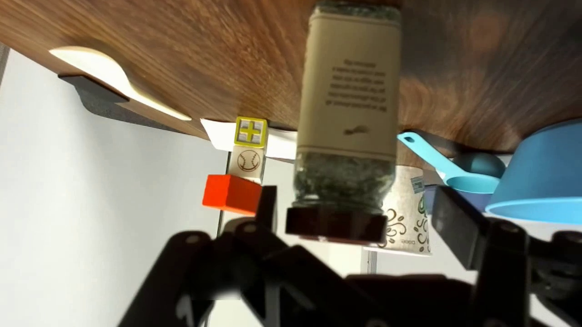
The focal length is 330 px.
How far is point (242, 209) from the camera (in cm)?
30.4
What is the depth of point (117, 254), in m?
1.45
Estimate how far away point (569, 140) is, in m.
0.24
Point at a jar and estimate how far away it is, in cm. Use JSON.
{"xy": [348, 117], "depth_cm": 13.7}
